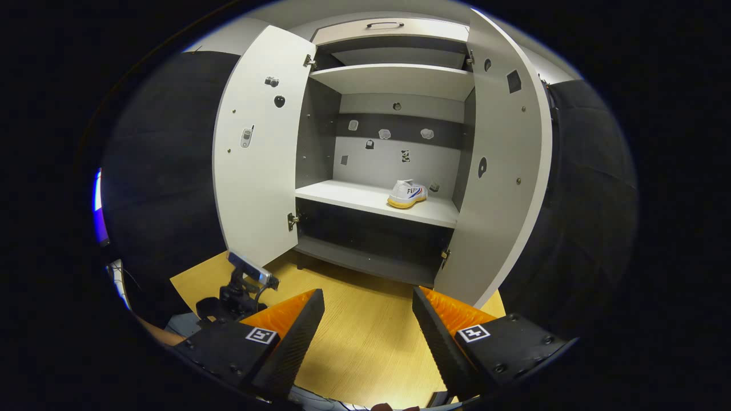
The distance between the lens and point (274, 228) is 18.2 in.
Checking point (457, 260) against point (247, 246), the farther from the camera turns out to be point (247, 246).
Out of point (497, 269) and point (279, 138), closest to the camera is point (497, 269).
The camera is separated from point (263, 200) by 15.8 in.
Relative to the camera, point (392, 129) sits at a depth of 25.0 in.
